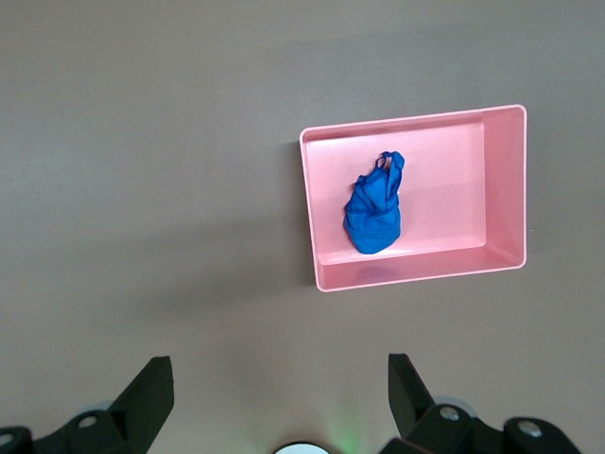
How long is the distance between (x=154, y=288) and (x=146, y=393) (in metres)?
0.56

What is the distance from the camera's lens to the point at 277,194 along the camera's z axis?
0.61 meters

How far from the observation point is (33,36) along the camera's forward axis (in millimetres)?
558

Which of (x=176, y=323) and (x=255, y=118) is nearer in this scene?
(x=255, y=118)

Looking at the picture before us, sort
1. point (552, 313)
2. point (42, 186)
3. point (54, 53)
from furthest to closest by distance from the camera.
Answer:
point (552, 313) > point (42, 186) > point (54, 53)

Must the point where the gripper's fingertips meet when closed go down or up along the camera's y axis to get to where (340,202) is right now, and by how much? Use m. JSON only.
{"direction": "up", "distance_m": 0.103}

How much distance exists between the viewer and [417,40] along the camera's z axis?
0.57 metres

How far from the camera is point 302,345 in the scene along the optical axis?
67.0cm

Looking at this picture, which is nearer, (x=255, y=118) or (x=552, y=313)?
(x=255, y=118)

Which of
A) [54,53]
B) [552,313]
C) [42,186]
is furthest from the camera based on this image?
[552,313]

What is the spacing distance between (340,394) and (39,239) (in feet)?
1.99

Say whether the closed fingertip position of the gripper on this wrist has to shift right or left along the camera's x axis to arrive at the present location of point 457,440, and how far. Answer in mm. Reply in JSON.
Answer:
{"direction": "right", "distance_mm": 50}

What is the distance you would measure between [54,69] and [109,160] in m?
0.16

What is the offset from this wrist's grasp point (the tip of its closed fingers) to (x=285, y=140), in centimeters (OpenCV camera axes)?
(-2.1, -20.3, 43.4)

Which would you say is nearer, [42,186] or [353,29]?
[353,29]

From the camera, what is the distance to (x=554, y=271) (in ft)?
2.14

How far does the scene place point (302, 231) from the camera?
0.63 metres

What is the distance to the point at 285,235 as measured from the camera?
629 mm

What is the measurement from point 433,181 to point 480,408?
456 mm

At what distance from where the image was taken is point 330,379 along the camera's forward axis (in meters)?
0.69

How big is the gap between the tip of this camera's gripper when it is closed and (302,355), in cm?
53.9

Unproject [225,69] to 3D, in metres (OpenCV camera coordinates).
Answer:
(-0.125, -0.250, 0.574)

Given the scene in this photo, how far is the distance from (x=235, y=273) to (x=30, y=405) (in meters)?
0.47

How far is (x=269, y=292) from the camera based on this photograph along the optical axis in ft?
2.13

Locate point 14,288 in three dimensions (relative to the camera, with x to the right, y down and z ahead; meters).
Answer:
(-0.510, 0.106, 0.636)

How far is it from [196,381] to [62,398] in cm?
25.4

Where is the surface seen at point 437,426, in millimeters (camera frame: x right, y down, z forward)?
(36, 54, 100)
